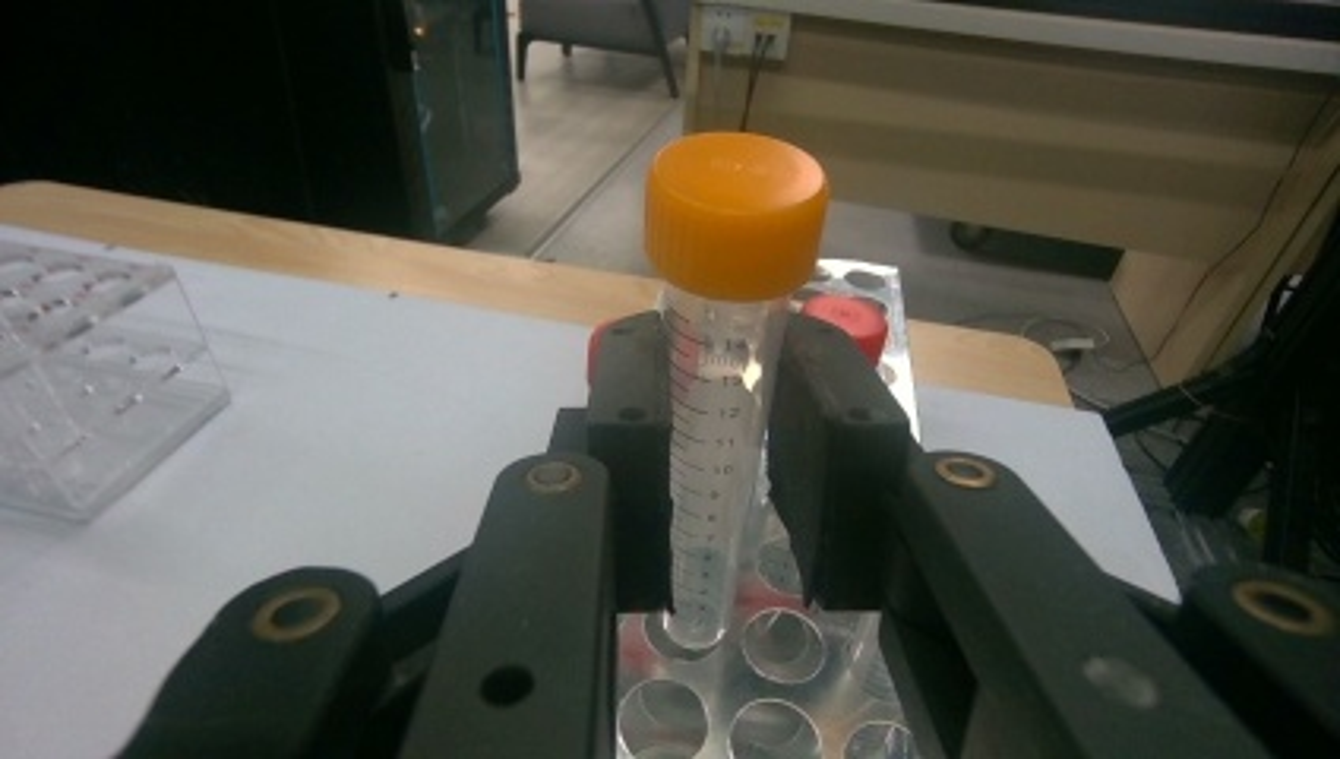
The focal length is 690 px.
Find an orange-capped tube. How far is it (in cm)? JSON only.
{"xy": [737, 185], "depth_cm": 7.8}
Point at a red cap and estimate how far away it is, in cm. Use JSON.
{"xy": [867, 320], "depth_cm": 16.2}
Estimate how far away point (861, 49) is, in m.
1.286
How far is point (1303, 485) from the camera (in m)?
1.049
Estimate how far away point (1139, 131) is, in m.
1.241
